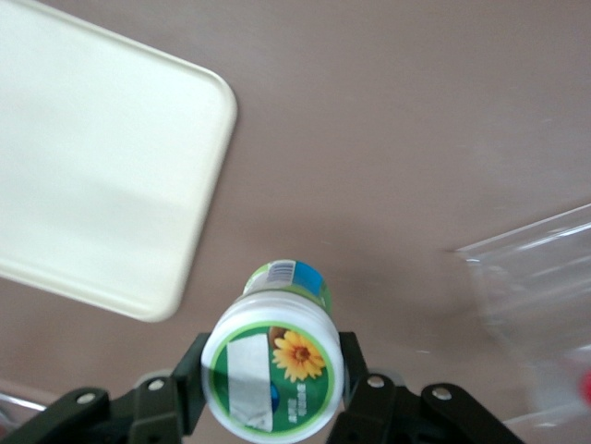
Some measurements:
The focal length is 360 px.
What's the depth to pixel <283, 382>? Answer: 12.9 cm
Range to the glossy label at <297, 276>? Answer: 18.3 cm
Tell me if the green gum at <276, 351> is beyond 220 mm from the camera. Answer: no
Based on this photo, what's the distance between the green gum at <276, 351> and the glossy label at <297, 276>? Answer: 5.9 cm
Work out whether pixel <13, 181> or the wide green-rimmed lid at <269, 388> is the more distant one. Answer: pixel <13, 181>
